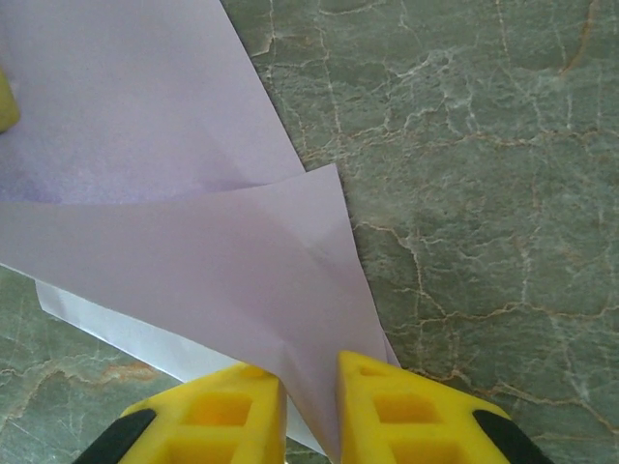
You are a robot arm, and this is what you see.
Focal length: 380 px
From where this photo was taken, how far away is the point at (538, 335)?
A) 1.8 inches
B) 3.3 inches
B
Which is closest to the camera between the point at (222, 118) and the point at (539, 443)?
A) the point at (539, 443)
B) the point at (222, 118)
A
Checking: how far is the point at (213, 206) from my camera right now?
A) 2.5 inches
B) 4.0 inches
B
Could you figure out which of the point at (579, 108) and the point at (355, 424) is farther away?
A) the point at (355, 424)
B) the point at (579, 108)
B
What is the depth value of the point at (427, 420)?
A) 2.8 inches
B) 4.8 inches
A
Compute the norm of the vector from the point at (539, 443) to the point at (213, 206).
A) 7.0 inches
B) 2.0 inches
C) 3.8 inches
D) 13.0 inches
C
